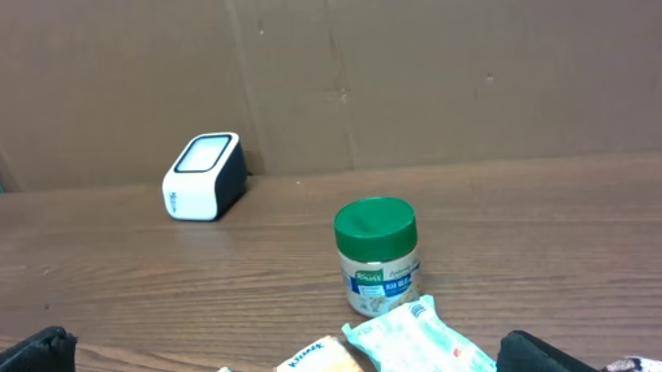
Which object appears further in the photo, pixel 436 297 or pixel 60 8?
pixel 60 8

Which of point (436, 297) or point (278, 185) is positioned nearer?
point (436, 297)

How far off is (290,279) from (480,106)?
1.117ft

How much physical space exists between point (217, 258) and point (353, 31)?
0.339 meters

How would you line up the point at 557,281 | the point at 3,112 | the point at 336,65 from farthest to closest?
the point at 3,112
the point at 336,65
the point at 557,281

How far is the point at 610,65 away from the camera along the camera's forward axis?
51.5 cm

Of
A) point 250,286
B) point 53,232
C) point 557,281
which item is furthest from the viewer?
point 53,232

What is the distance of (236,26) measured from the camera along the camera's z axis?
1.954 feet

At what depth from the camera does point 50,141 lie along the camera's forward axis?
810 mm

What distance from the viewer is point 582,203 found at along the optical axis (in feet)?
1.519

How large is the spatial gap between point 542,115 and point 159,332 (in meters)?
0.516

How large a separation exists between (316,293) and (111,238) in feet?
1.142

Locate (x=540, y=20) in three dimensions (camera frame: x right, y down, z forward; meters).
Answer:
(0.241, -0.192, 0.511)

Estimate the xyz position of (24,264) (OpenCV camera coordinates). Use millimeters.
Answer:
(-427, 109, 547)

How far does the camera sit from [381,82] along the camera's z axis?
23.01 inches

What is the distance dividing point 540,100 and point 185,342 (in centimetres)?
49.8

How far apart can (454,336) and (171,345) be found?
0.787ft

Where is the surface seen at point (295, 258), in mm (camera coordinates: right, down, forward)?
(-39, 78, 455)

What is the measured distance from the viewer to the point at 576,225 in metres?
0.431

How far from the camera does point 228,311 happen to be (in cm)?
39.2

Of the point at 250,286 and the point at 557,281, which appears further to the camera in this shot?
the point at 250,286

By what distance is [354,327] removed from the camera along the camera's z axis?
350mm

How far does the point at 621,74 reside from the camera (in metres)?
0.517
